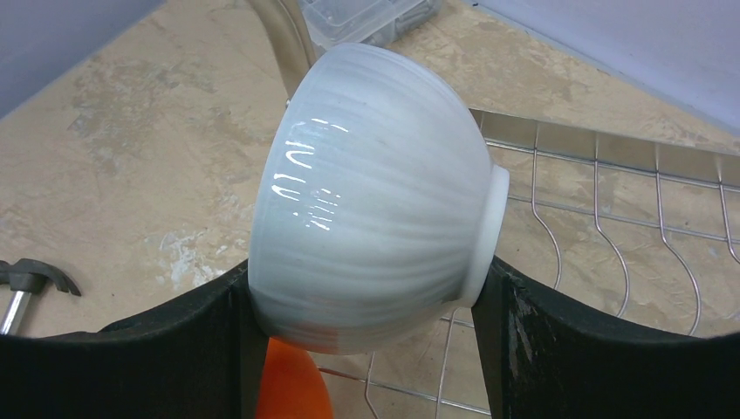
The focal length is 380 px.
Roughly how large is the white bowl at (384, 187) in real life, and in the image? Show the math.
True size ≈ 8.6 cm
Edges: (338, 354), (420, 66)
Apparent size = √((420 - 338)² + (354 - 66)²) = 299 px
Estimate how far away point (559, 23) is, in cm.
35.0
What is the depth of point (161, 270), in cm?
26.9
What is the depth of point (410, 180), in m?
0.098
